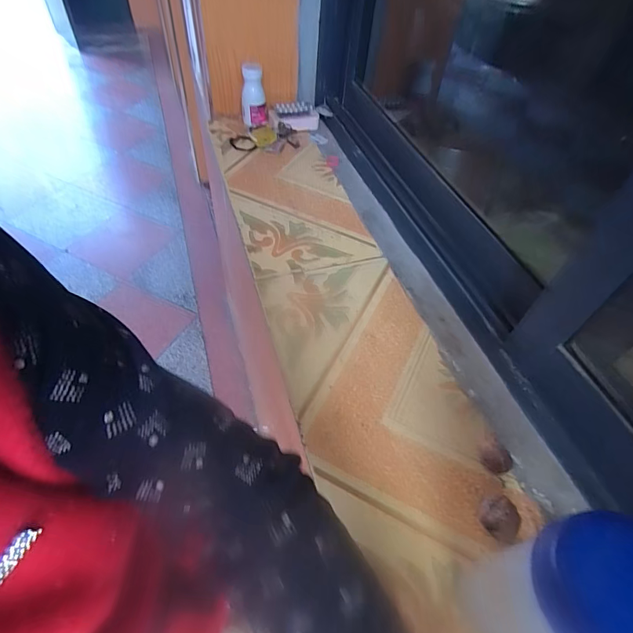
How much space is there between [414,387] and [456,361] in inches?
2.85

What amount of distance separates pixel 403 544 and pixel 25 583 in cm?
30.2

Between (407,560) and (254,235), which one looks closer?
(407,560)

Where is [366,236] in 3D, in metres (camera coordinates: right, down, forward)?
(0.083, -0.133, 0.657)

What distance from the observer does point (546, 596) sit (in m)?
0.225

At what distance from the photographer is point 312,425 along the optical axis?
435 millimetres

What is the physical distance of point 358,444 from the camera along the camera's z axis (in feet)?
1.406

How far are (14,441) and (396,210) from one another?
661mm

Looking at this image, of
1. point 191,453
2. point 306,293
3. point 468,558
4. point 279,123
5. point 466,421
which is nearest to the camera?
point 191,453

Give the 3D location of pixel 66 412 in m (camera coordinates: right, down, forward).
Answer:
(-0.113, 0.043, 0.179)

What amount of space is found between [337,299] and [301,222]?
187mm

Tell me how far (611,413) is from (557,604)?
21.8cm

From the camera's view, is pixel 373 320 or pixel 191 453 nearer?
pixel 191 453

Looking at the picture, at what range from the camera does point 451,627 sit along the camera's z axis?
33.3 cm

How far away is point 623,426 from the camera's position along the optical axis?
1.185ft

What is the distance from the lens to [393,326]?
1.754 feet

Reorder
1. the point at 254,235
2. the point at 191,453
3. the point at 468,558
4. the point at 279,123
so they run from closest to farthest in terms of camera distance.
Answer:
1. the point at 191,453
2. the point at 468,558
3. the point at 254,235
4. the point at 279,123

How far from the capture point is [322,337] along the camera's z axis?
51.7cm

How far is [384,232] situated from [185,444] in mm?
527

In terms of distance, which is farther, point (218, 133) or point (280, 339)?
point (218, 133)

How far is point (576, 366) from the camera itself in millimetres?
399

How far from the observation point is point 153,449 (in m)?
0.201

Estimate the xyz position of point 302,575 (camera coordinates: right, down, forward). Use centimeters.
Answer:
(-0.8, 14.5, 22.1)
